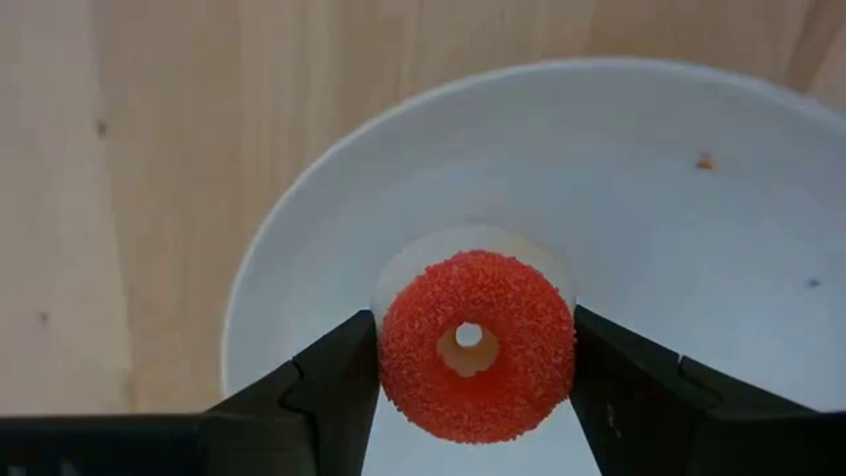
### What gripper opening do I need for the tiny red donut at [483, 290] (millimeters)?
The tiny red donut at [483, 290]: about 41 mm.

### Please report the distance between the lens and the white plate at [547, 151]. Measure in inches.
Maybe 4.2 in.

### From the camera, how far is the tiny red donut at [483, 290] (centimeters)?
Looks like 8.8 cm.

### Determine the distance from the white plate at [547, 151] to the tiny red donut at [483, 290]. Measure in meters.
Roughly 0.042 m in a straight line.

